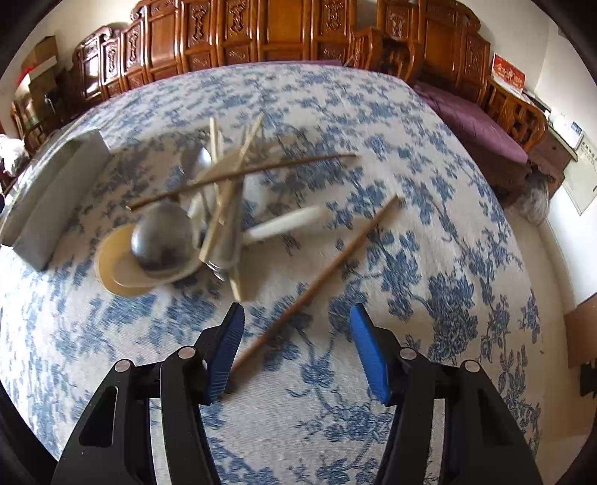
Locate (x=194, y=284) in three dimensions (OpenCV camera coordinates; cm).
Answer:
(-6.8, 2.1, 14.1)

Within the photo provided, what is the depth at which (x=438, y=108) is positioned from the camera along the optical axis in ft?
1.767

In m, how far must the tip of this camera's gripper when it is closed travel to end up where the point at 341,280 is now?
0.036

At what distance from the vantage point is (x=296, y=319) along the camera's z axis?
13.1 cm

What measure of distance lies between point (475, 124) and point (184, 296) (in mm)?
932

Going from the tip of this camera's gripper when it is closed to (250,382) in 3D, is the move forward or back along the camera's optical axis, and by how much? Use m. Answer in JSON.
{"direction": "back", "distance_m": 0.018}

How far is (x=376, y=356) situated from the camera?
0.078 meters

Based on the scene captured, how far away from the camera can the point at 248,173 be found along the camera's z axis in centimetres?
18.0

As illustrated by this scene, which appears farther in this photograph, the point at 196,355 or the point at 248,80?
the point at 248,80

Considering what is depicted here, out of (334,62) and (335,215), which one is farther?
(334,62)

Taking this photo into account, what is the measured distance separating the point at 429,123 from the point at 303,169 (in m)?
0.261

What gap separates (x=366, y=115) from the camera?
0.894 ft

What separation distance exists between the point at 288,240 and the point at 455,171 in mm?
224

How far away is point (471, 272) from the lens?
0.146 m

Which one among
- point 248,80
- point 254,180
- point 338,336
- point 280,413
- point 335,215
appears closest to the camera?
point 280,413

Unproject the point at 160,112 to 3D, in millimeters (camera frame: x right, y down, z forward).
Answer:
(-244, -248, 301)

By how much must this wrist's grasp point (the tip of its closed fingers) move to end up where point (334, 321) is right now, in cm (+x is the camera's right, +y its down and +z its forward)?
(2.1, 0.5, 0.1)

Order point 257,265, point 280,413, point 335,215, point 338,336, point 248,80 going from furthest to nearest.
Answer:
point 248,80 → point 335,215 → point 257,265 → point 338,336 → point 280,413

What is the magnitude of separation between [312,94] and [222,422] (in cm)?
41.4

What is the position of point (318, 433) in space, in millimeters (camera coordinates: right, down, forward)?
(11, 98, 96)

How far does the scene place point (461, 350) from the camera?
11.6 centimetres

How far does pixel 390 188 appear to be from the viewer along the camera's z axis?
0.192 meters

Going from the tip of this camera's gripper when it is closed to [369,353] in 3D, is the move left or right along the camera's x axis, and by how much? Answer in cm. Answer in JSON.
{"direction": "right", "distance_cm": 2.9}

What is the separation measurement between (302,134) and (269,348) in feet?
0.721

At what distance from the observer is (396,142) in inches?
9.33

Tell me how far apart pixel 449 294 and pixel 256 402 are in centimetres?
14.5

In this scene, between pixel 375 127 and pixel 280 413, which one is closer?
pixel 280 413
